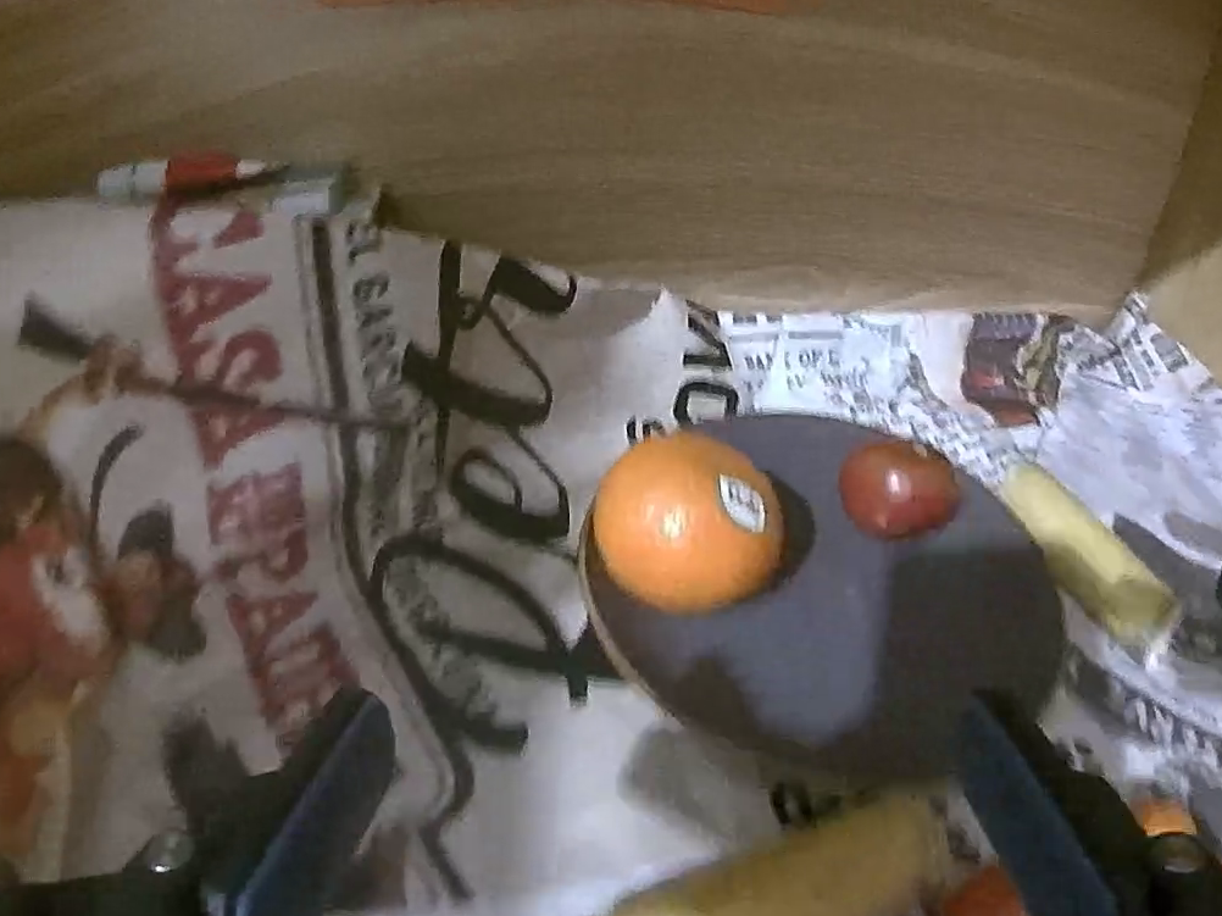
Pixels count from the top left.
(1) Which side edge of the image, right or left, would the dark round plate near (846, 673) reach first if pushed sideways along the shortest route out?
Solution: Right
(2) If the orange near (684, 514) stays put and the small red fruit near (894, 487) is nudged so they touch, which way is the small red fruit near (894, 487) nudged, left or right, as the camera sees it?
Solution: Left
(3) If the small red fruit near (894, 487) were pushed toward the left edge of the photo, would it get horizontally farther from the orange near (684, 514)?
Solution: No
